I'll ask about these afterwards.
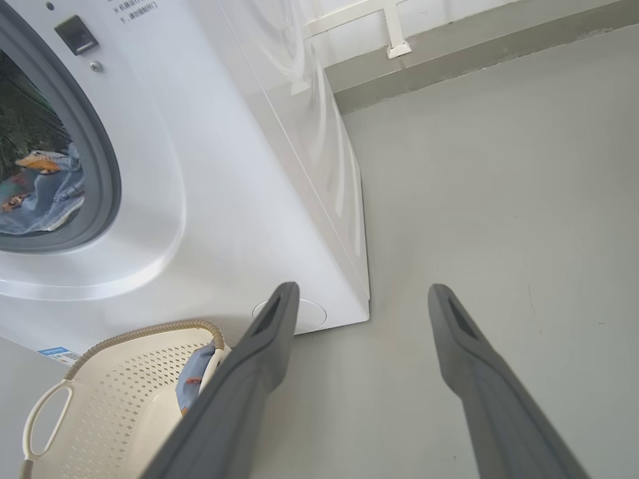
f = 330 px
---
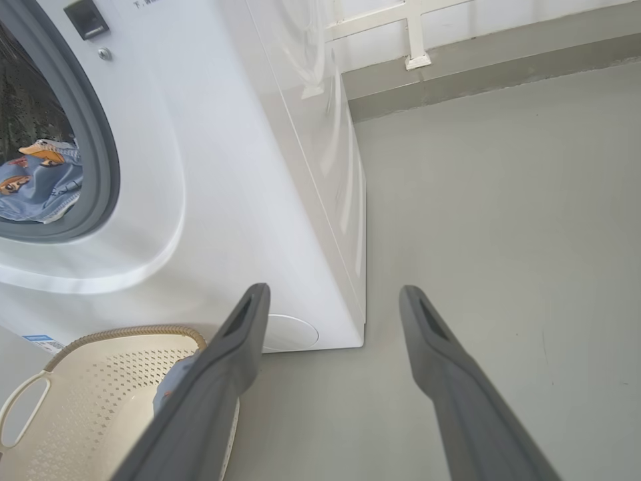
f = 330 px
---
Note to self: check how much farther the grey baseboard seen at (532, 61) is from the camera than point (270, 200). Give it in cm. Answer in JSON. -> {"value_cm": 51.1}
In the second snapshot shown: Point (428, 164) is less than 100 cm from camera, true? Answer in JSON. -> {"value": true}
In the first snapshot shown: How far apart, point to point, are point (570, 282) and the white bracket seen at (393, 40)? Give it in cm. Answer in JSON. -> {"value_cm": 84.7}
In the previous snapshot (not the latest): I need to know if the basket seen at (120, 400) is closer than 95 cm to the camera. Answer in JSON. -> {"value": true}
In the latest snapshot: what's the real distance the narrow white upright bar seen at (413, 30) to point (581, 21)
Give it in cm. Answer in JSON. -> {"value_cm": 45.1}
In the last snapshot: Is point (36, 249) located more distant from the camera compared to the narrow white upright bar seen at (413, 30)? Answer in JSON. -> {"value": false}
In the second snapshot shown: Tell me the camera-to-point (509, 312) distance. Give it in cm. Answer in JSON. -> {"value_cm": 44.0}
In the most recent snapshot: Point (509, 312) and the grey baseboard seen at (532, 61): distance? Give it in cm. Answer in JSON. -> {"value_cm": 70.0}
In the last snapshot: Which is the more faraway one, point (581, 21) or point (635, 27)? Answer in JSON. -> {"value": "point (581, 21)"}
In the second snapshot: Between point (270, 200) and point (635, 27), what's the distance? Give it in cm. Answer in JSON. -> {"value_cm": 102.6}
